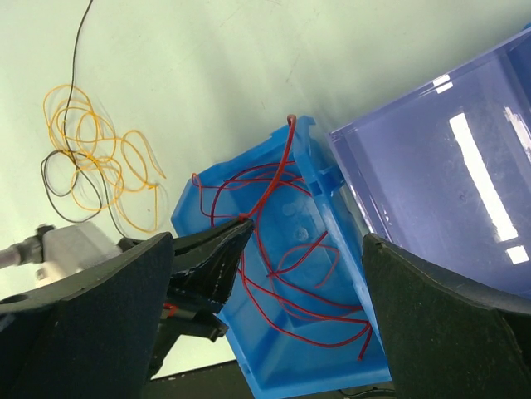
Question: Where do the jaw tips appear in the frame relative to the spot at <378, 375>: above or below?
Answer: above

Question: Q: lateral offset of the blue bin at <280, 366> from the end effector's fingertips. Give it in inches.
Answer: 0.5 inches right

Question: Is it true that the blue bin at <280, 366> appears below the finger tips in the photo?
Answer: yes

